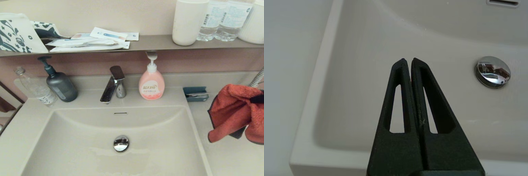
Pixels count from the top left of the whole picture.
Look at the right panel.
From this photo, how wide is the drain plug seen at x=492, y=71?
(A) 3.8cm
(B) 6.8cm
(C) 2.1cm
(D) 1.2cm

B

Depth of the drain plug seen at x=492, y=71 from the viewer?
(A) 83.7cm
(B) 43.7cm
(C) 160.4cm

B

